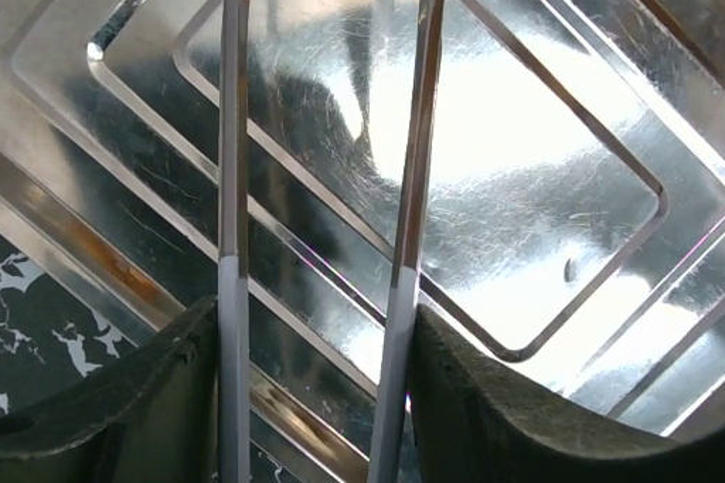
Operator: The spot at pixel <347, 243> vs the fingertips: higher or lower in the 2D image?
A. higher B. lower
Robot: A
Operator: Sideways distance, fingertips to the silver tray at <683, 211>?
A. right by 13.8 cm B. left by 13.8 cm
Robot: A
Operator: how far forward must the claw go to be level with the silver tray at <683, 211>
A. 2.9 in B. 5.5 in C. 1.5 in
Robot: A
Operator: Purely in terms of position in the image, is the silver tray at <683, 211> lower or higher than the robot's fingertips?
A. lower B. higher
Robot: B
